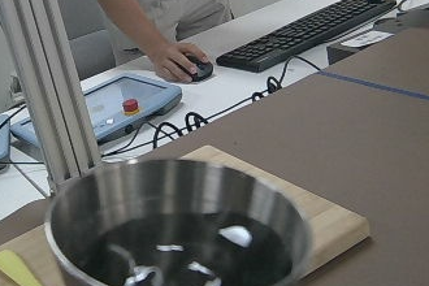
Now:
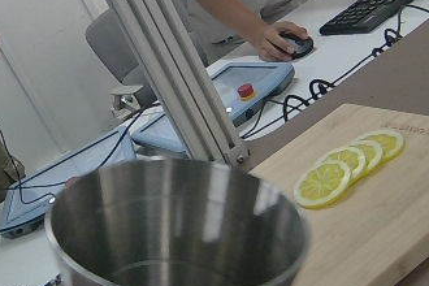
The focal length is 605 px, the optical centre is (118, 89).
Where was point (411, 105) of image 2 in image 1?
[266, 161]
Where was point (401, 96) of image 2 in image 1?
[260, 149]
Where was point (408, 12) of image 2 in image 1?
[295, 63]
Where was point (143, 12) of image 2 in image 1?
[25, 15]
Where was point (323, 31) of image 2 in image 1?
[219, 61]
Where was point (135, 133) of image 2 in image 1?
[16, 125]
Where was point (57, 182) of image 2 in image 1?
out of view
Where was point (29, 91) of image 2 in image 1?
out of view
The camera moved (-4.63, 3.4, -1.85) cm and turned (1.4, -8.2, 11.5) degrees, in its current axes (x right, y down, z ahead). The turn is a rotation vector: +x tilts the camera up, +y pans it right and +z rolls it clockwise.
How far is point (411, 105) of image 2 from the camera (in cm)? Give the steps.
Same point in image 1: (266, 161)
Lens distortion: small
Without the rotation = (266, 161) rotated by (-1.4, 8.2, -11.5) degrees = (376, 138)
Shift in x = 376 - 411 = -35 px
Pixels from centre = 376 - 118 = 258 px
Depth = (focal length * move right - pixels from centre * move ahead) / shift = (605 * (-4.63) - 258 * (-1.85)) / (-35) = (-2801.15 - (-477.3)) / (-35) = -2323.85 / (-35) = 66.4 cm
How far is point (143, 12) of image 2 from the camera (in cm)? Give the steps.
Same point in image 1: (25, 15)
Lens distortion: small
Without the rotation = (25, 15) rotated by (-1.4, 8.2, -11.5) degrees = (101, 42)
Shift in x = 101 - 143 = -42 px
Pixels from centre = 101 - 118 = -17 px
Depth = (focal length * move right - pixels from centre * move ahead) / shift = (605 * (-4.63) - (-17) * (-1.85)) / (-42) = (-2801.15 - 31.45) / (-42) = -2832.6 / (-42) = 67.4 cm
